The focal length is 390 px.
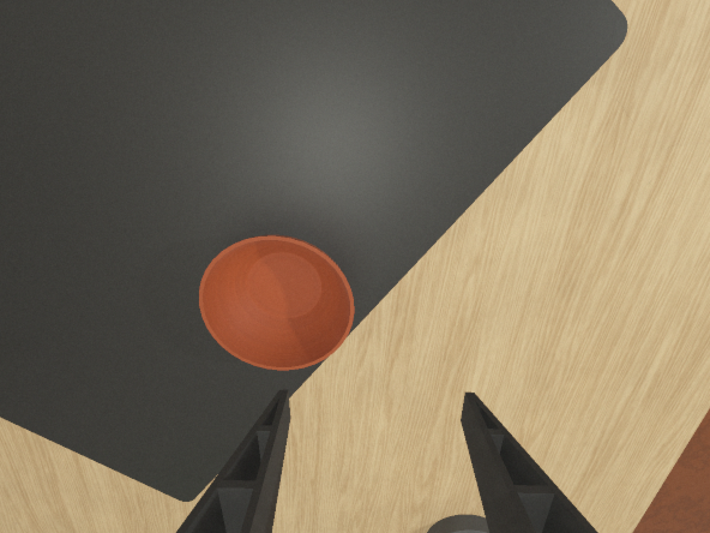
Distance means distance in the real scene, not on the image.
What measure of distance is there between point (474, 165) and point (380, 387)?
0.740 ft

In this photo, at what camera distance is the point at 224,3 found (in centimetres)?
25.0

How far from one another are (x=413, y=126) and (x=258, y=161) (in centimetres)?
11.8

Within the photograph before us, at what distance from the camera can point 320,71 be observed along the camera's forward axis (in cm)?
26.8

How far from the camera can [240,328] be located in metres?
0.333

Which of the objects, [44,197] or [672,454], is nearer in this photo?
[44,197]

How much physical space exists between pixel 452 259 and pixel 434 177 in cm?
7.3

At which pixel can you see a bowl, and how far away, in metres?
(276, 303), 0.342 metres

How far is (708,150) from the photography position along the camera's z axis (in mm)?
292

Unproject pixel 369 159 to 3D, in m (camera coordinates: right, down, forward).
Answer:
(0.011, -0.081, 0.293)

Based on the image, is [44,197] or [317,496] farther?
[317,496]

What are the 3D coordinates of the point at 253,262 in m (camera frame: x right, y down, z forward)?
(-0.084, -0.004, 0.324)

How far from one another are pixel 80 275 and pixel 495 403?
40.5cm

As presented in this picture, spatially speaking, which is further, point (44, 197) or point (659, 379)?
point (659, 379)

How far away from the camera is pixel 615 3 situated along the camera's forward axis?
0.827 feet

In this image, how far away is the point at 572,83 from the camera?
27.1 cm

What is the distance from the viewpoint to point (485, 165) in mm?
295

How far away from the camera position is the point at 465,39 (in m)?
0.260
